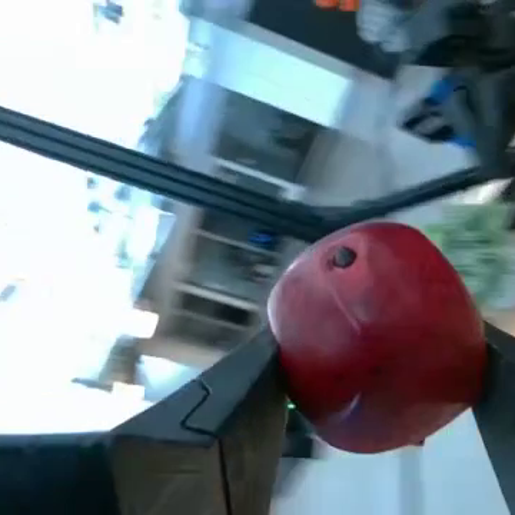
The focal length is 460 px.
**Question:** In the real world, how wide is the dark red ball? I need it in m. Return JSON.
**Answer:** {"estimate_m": 0.039}

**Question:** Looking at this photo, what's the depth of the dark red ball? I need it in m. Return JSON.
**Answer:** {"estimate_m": 0.078}

